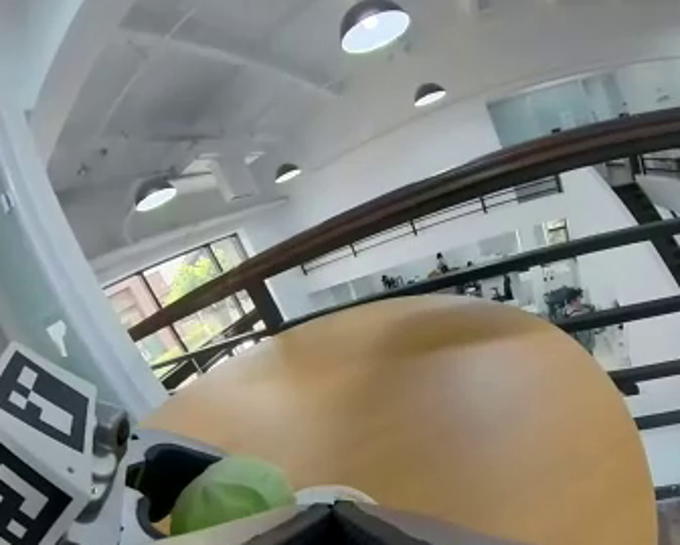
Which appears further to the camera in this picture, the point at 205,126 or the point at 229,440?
the point at 205,126

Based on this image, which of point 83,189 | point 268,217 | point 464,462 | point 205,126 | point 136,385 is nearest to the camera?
point 464,462

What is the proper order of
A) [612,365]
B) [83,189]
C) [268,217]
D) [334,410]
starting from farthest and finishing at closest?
[268,217] > [83,189] > [612,365] > [334,410]

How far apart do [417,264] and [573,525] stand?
587.8cm

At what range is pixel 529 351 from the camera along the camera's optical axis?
330 mm

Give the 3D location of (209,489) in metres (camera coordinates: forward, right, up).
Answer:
(0.153, -0.085, -0.133)

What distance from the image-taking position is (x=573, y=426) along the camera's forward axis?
20.1 centimetres

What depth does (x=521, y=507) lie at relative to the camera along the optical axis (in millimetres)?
156

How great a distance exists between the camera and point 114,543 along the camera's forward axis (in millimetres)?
93

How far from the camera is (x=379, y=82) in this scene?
17.915 ft

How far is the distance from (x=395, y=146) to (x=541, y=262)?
591.4 cm

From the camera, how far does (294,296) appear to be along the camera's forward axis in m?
6.549

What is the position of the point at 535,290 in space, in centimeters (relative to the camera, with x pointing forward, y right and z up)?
(488.9, 342.2, -19.0)

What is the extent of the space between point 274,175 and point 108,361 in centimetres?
577.7

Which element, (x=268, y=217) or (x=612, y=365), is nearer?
(x=612, y=365)

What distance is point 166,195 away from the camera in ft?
11.195

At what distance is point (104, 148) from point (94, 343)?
3526mm

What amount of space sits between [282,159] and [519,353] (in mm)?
6580

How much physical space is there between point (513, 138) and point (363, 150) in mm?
2885

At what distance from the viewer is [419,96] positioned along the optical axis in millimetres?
4686

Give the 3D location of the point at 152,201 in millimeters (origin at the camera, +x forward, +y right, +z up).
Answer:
(3321, -2153, 904)

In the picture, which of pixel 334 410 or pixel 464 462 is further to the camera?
pixel 334 410

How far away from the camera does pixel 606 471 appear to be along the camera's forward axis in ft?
0.489
